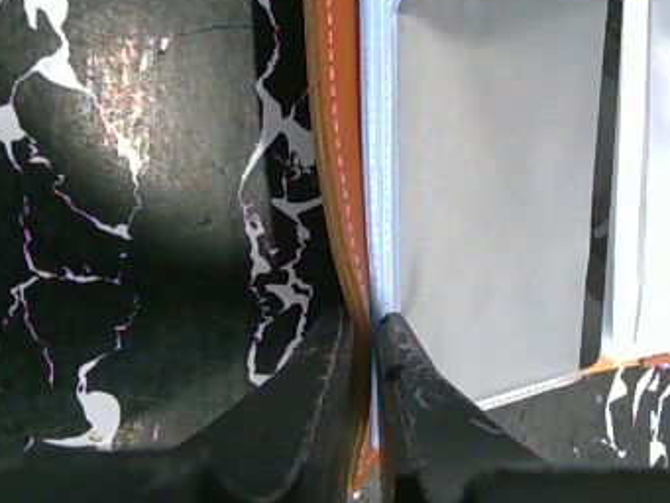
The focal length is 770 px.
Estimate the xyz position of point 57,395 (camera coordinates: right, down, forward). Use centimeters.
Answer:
(-4.9, 2.5, 13.8)

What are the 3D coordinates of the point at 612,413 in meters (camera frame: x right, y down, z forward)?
(0.077, 0.045, 0.211)

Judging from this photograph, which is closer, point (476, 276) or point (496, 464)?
point (496, 464)

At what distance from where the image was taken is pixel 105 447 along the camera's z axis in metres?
0.144

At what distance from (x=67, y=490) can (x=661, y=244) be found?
0.169 m

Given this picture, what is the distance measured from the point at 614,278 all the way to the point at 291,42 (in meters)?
0.091

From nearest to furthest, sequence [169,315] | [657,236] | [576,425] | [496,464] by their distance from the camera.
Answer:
[496,464] → [169,315] → [657,236] → [576,425]

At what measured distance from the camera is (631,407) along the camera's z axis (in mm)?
215

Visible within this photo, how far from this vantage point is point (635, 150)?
166 mm

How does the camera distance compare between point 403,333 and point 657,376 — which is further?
point 657,376

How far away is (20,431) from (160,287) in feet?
0.112

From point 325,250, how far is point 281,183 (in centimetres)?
1.7

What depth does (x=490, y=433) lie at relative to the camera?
87mm

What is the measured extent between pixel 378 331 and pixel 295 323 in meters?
0.023

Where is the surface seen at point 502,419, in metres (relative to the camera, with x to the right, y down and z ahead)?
(0.042, 0.042, 0.191)

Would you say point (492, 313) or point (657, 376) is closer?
point (492, 313)

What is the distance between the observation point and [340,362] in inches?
4.81

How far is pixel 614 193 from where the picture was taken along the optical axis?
16.7 cm

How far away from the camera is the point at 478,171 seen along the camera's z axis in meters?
0.149

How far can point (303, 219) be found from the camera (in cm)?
15.1

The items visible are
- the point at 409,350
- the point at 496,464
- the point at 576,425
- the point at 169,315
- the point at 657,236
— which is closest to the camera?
the point at 496,464

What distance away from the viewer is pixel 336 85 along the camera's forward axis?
12.8cm

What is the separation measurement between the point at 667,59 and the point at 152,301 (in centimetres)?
12.0
